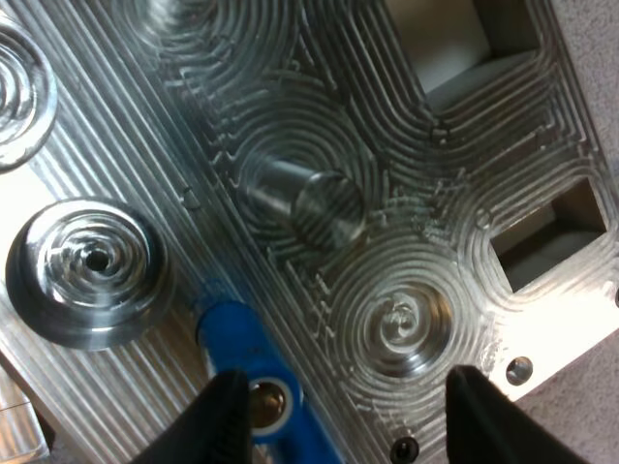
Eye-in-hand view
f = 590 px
Can you tell me which is farther away, the spot at pixel [600, 15] or the spot at pixel [22, 260]? spot at pixel [600, 15]
Can you tell me which is farther away, the spot at pixel [315, 405] or the spot at pixel [285, 174]? spot at pixel [315, 405]
Can you tell me which is farther away, the spot at pixel [519, 126] or the spot at pixel [240, 64]? spot at pixel [519, 126]
i need the depth for the spot at pixel [442, 106]
Use inches. Digits only. 6.9
How far is the spot at pixel [600, 15] away from the spot at pixel [22, 260]? Use inches. Digits only. 9.4
